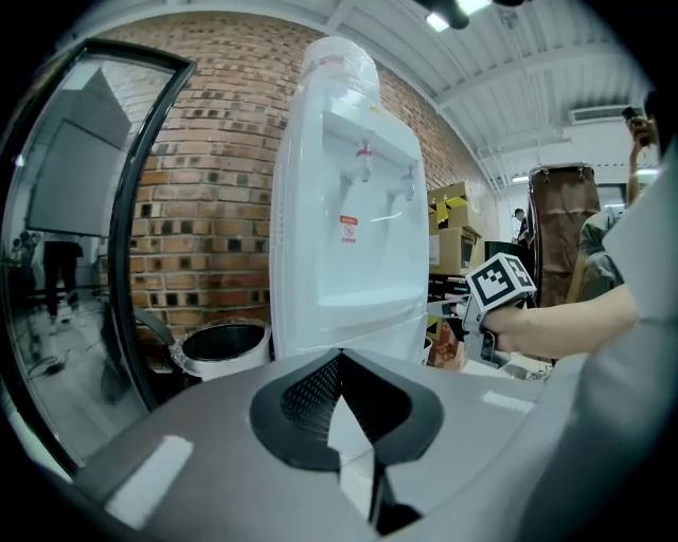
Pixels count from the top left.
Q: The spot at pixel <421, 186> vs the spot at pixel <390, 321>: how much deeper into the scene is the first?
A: 0.048 m
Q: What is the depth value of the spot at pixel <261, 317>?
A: 0.542 m
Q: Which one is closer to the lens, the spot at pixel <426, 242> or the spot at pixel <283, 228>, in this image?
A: the spot at pixel <283, 228>
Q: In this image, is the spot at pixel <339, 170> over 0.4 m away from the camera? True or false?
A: false
